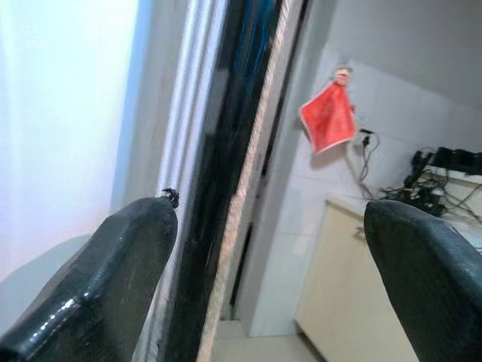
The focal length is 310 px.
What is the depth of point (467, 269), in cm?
6.2
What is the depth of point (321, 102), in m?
0.951
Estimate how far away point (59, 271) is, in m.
0.063
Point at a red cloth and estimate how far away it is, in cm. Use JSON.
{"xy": [327, 116], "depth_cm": 95.3}
